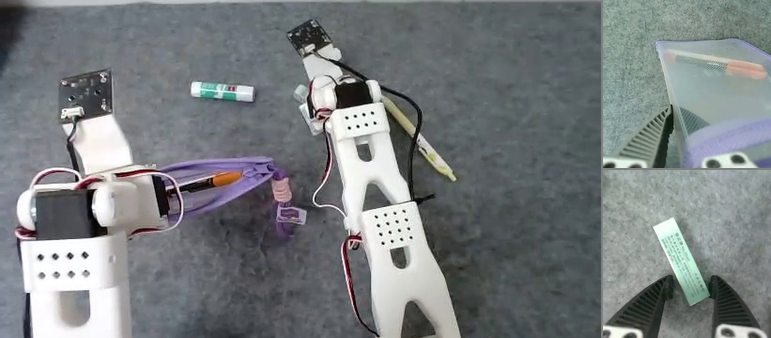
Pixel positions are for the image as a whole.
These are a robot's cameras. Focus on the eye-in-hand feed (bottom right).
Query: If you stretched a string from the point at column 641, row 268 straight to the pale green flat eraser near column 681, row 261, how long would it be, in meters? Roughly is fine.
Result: 0.03 m
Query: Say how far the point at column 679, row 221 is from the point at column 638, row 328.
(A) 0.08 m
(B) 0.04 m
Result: (A) 0.08 m
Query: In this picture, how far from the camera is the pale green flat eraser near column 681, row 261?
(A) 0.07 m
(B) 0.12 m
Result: (B) 0.12 m
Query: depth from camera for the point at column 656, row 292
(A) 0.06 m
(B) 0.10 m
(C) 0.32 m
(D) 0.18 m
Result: (B) 0.10 m
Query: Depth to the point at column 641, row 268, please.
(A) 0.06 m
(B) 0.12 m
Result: (B) 0.12 m
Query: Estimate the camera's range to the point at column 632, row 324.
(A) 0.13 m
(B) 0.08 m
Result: (B) 0.08 m
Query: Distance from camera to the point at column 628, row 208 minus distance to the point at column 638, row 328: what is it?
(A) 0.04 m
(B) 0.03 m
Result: (A) 0.04 m
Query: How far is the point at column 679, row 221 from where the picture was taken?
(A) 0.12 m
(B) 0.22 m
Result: (A) 0.12 m
